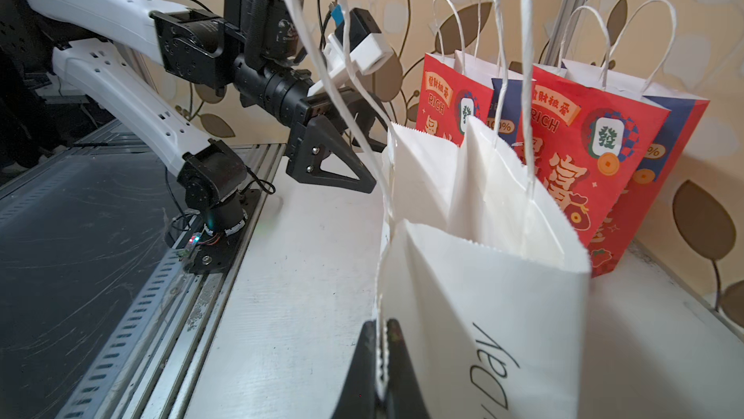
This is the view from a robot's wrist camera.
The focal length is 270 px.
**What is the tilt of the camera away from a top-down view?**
50°

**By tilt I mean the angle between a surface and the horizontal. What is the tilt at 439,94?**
88°

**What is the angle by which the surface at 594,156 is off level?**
89°

